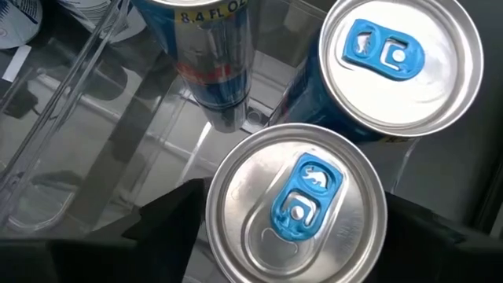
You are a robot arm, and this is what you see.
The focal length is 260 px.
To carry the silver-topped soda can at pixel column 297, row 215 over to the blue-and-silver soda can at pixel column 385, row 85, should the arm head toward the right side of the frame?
Yes.
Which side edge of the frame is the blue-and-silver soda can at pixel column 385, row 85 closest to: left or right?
Right.
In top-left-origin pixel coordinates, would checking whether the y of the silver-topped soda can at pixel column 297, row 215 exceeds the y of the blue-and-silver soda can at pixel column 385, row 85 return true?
Yes.
